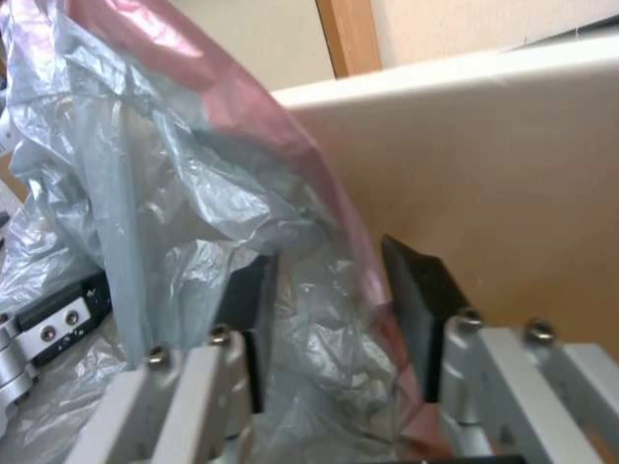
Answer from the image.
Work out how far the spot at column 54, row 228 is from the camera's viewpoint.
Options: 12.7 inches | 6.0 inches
6.0 inches
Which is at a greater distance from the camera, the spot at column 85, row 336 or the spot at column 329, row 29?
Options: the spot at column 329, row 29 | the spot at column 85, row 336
the spot at column 329, row 29
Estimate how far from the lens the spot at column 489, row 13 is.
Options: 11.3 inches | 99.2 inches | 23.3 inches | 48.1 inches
23.3 inches
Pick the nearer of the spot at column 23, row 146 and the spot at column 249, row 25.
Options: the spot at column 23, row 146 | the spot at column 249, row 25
the spot at column 23, row 146
